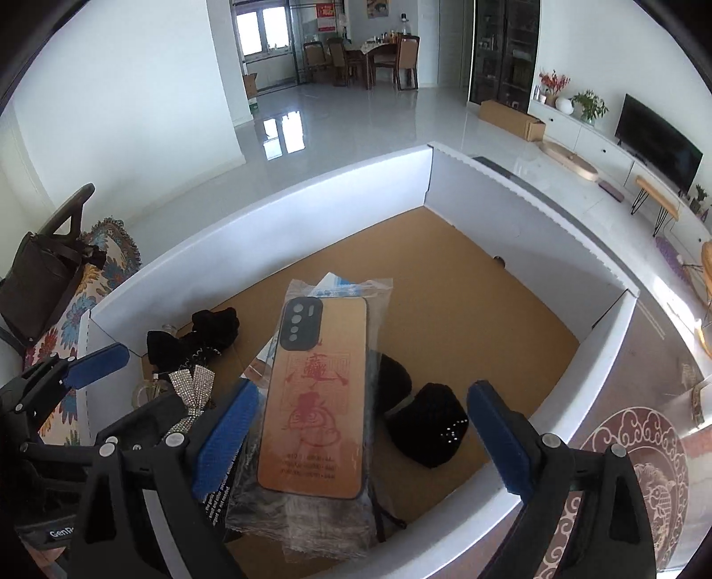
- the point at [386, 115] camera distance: 219.0 cm
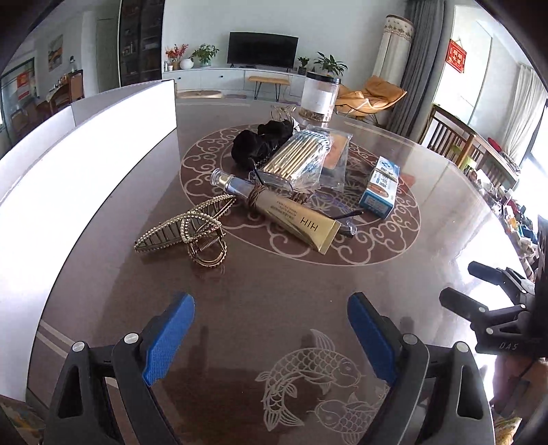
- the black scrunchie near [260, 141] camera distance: 24.6 cm
